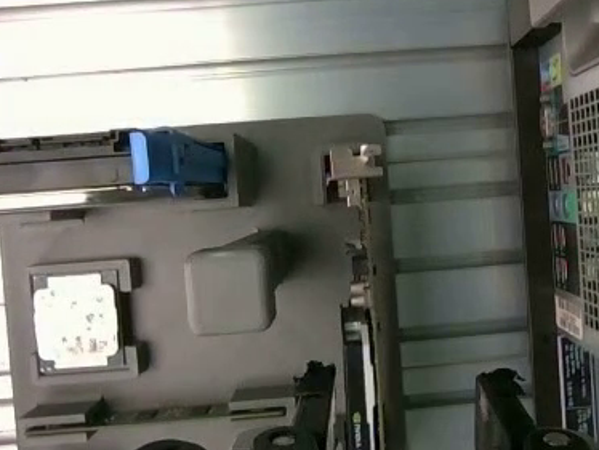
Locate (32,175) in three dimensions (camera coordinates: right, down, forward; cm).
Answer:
(-8.4, -1.6, 21.0)

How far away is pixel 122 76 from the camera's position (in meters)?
0.37

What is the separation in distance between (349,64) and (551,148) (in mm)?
121

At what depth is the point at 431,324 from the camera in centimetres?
36.0

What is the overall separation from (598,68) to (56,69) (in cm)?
29.0

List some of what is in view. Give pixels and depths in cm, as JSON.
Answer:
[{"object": "card", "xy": [359, 409], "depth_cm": 28.5}]

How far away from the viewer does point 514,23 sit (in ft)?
1.06

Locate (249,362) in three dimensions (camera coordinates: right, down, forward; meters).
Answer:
(-0.027, 0.077, 0.363)

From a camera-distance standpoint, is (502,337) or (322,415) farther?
(502,337)

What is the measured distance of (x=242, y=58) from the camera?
0.36 meters

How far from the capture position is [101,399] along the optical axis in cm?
36.6

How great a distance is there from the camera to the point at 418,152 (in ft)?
1.17

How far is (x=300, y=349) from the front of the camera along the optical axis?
1.186ft

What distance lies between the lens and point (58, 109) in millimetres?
372

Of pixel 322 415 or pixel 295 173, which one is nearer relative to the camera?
pixel 322 415

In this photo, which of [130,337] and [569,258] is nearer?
[569,258]

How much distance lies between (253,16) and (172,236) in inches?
5.20
